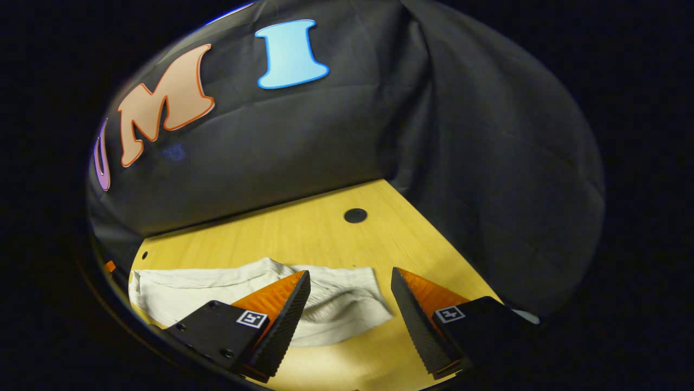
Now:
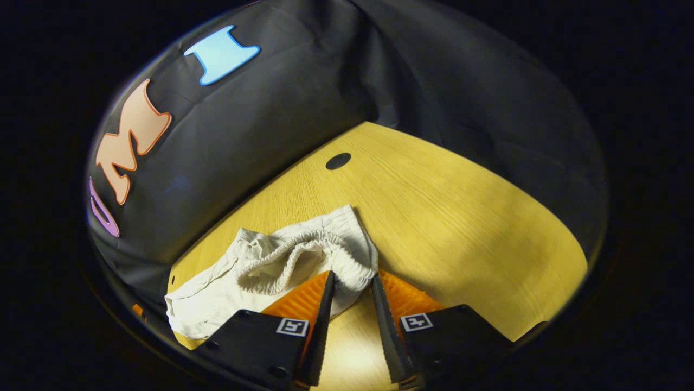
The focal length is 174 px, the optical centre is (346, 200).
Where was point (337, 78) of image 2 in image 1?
[381, 134]
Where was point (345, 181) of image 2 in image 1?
[360, 238]
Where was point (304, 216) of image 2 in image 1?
[322, 258]
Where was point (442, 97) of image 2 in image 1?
[455, 173]
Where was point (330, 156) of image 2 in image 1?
[348, 207]
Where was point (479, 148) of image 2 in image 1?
[466, 222]
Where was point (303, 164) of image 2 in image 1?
[319, 202]
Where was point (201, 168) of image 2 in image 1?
[223, 171]
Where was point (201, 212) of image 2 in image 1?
[204, 209]
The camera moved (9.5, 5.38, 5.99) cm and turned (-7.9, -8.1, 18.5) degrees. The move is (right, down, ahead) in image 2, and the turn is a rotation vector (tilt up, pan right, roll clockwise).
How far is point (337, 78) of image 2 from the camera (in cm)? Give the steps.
In image 1: (381, 134)
Lens distortion: too large to triangulate
Depth by eye ≈ 33.0 cm
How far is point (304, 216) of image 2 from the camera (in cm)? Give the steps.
In image 1: (322, 258)
Lens distortion: too large to triangulate
Depth by eye ≈ 25.9 cm
